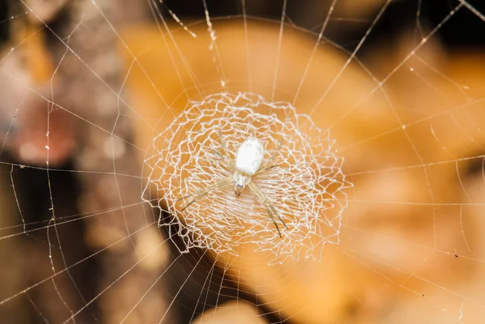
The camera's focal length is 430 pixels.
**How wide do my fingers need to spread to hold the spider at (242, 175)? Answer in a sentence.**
The spider at (242, 175) measures 0.5 inches across.

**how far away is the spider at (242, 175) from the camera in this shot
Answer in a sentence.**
From the look of it, the spider at (242, 175) is 2.3 inches from the camera.

